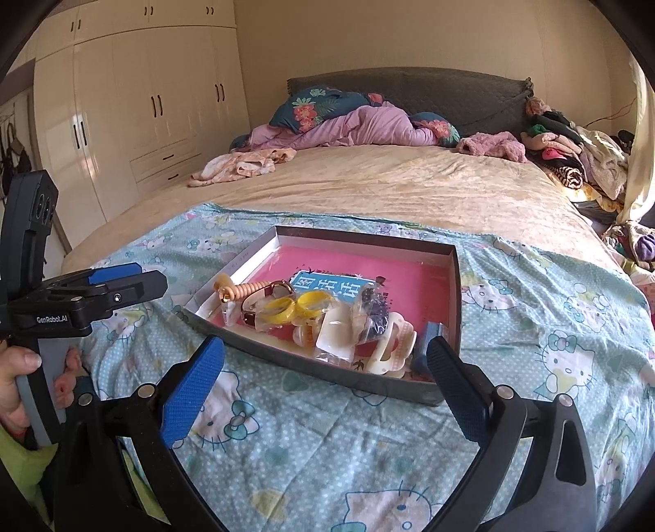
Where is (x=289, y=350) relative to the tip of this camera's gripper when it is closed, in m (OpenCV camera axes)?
(-0.039, 0.050, 0.126)

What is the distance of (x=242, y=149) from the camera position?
1.353 metres

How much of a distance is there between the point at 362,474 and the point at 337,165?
99.7 centimetres

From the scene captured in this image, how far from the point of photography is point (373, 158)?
3.359ft

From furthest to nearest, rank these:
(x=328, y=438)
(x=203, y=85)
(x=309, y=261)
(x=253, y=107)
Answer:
(x=253, y=107) > (x=203, y=85) > (x=309, y=261) > (x=328, y=438)

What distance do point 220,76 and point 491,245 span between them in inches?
117.91

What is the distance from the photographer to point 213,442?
177 millimetres

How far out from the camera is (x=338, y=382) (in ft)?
0.709

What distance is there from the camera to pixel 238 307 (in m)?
0.290

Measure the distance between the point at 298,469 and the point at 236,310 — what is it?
7.64 inches

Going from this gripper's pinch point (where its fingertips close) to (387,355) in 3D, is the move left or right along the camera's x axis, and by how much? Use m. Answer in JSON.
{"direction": "right", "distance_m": 0.054}

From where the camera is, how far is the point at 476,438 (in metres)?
0.056

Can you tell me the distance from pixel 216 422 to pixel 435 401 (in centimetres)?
20.5

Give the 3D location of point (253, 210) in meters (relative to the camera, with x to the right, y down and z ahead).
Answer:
(-0.179, -0.144, 0.596)

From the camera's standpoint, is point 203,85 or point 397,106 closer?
point 397,106

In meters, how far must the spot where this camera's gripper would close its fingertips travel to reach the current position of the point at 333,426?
0.119

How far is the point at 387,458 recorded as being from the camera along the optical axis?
15.9 centimetres

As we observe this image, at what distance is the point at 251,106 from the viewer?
244.9 centimetres

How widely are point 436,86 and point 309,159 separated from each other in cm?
130.4

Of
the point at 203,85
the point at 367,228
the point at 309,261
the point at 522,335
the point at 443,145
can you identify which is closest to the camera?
the point at 522,335

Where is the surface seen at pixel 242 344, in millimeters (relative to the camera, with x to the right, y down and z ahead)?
(-86, 78, 242)

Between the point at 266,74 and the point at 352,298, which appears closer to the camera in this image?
the point at 352,298

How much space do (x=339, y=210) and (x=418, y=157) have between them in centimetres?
72.8

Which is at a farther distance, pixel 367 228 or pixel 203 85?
pixel 203 85

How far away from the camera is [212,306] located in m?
0.316

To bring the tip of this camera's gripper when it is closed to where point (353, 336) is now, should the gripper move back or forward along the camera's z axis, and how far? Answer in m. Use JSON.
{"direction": "forward", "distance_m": 0.099}

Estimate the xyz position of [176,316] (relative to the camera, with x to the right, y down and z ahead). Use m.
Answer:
(-0.201, 0.065, 0.293)
